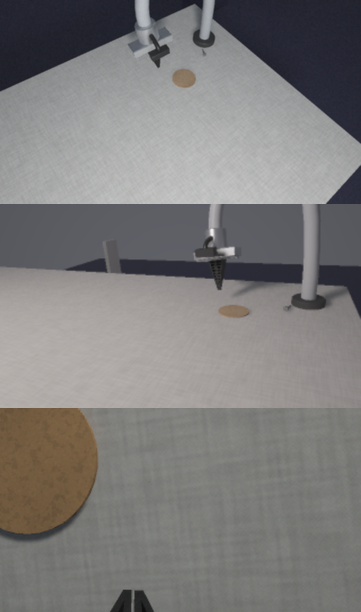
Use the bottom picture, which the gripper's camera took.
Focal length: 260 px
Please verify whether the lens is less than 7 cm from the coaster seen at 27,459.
no
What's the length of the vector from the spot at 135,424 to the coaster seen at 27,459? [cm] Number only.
6.5
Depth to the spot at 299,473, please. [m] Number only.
0.146
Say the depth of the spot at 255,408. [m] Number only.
0.144
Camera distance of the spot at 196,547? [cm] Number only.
14.8
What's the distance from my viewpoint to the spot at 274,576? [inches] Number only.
5.9
